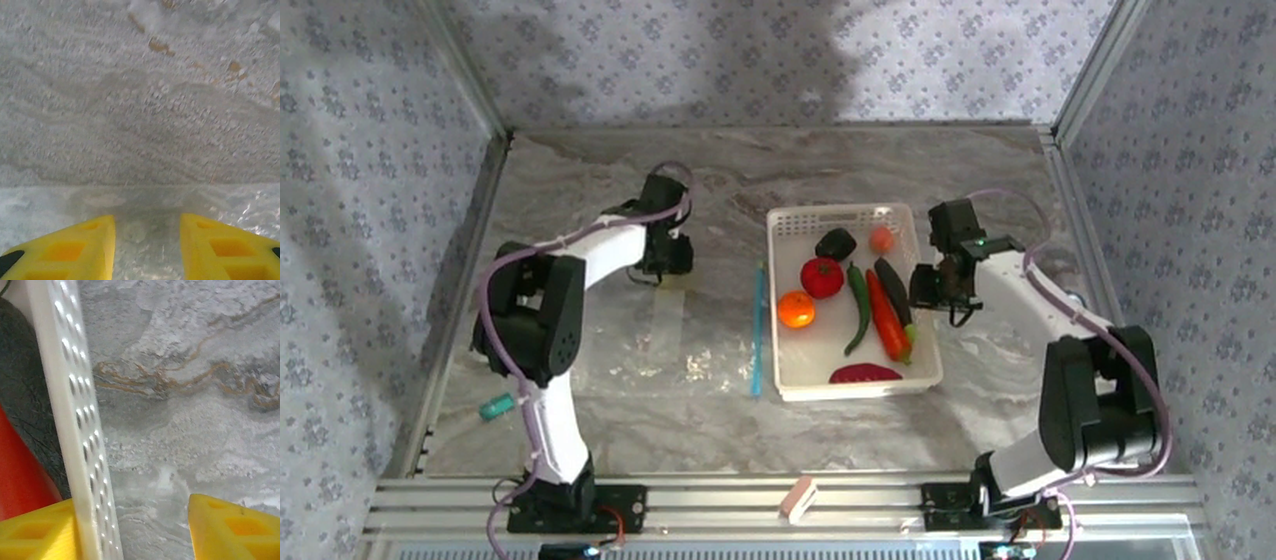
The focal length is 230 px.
How far apart are the dark vegetable near (14, 385) and the red chili near (3, 466) in real space, point to point? (in cm) Digits only.
Answer:
5.0
How far apart are the spot at (223, 315) and the spot at (5, 346) in real space, point to point? (in cm) Digits only.
Answer:
12.6
How far apart are the spot at (258, 357) and the spot at (130, 485) in real space, point to point? (in cm) Digits only.
Answer:
11.7
